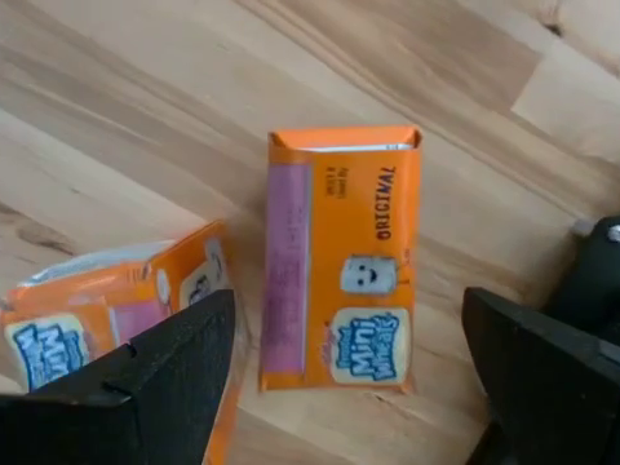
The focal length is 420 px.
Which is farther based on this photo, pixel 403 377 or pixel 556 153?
pixel 556 153

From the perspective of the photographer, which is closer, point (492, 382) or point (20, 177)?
point (492, 382)

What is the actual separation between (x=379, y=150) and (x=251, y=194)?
0.134 m

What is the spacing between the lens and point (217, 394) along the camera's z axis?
9.3 cm

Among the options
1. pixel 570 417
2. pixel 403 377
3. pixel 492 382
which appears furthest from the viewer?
pixel 403 377

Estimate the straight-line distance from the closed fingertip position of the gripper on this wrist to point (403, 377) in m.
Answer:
0.026

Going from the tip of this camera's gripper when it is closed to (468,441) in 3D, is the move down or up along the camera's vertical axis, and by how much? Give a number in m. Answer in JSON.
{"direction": "down", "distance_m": 0.109}

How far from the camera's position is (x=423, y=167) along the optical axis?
0.229 metres

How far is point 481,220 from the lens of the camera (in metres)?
0.235

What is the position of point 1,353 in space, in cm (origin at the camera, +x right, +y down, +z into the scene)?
(-17.3, 6.8, 23.5)

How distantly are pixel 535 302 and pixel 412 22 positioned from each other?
0.564 feet

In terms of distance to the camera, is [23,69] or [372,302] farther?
[23,69]

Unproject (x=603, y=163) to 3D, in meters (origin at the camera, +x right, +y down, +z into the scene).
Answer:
(0.166, -0.039, 0.233)

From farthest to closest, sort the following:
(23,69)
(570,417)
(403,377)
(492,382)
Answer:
(23,69)
(403,377)
(492,382)
(570,417)

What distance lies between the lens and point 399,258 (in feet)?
0.353

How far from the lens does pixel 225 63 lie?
8.58 inches

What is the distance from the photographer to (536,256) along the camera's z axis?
0.239 m

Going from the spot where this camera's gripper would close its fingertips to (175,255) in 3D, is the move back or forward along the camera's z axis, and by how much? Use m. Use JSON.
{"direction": "forward", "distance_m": 0.024}

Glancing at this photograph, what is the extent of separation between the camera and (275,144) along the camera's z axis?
4.24 inches

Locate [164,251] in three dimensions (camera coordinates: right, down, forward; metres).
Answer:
(-0.045, 0.006, 0.130)

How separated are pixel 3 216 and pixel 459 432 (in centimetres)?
28.8

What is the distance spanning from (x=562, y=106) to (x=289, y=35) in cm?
15.3

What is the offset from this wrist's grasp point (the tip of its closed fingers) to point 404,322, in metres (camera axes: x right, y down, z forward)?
(0.013, 0.005, 0.001)

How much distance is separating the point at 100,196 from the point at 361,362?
178mm

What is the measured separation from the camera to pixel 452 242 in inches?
9.28

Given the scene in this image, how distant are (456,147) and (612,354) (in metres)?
0.176

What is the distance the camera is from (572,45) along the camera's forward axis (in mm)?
223
